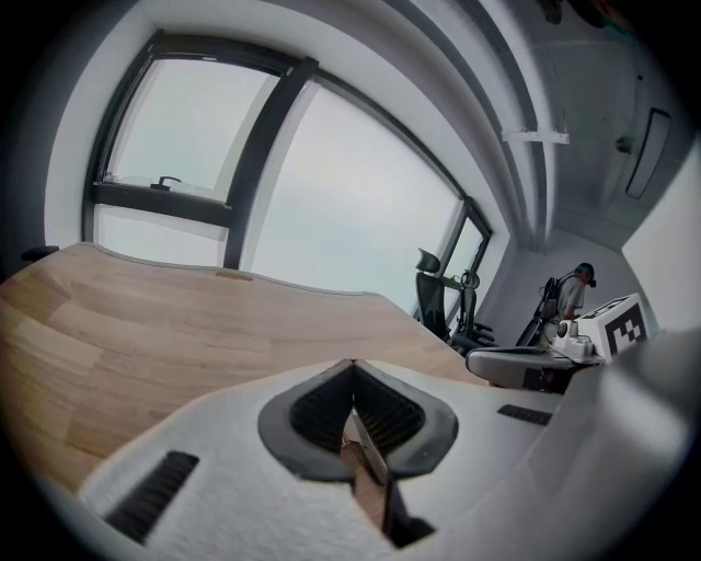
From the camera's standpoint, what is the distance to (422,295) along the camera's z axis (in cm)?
108.6

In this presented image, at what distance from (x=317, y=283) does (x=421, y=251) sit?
0.804 meters

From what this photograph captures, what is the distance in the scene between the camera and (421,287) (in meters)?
1.092

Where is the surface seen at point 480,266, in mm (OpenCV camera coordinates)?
(1779, -167, 1928)

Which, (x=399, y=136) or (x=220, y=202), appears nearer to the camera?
(x=220, y=202)

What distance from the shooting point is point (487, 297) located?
2.418 m

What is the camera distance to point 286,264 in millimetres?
929

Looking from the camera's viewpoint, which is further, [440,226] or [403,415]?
[440,226]

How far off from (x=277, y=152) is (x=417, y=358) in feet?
3.408

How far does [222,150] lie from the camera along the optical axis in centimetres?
53.8

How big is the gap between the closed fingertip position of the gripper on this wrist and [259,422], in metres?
0.079

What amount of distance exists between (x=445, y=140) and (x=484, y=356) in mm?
1245

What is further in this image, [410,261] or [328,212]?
[410,261]

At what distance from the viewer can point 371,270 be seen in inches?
48.62

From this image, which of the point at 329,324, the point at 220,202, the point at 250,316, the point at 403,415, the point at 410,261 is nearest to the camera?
the point at 403,415

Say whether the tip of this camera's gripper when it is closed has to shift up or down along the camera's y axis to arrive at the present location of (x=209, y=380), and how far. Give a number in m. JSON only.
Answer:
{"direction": "down", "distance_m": 0.090}

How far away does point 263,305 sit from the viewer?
39.9 cm

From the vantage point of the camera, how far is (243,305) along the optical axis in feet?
1.199

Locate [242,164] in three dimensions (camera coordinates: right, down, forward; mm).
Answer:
(-463, -491, 552)

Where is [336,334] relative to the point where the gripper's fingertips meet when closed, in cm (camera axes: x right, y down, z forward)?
(-4.2, 8.6, 28.9)

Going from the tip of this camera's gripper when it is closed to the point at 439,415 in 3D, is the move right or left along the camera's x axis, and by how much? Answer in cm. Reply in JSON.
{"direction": "right", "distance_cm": 2.3}

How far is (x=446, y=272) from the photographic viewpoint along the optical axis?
1.717 metres

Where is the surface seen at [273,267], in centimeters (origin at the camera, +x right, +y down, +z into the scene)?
(-44.5, -6.4, 90.0)

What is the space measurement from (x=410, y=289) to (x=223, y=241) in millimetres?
1506

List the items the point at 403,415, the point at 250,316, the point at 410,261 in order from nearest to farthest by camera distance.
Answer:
1. the point at 403,415
2. the point at 250,316
3. the point at 410,261

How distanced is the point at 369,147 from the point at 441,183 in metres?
0.769

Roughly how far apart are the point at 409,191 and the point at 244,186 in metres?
1.057
